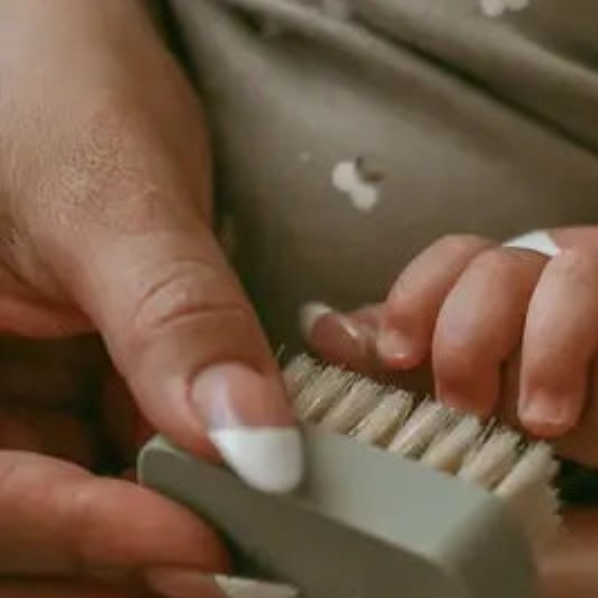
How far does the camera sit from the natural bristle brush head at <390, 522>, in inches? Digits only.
15.6
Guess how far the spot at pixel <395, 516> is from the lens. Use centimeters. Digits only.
39.8
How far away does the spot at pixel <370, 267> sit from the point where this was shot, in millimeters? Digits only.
520
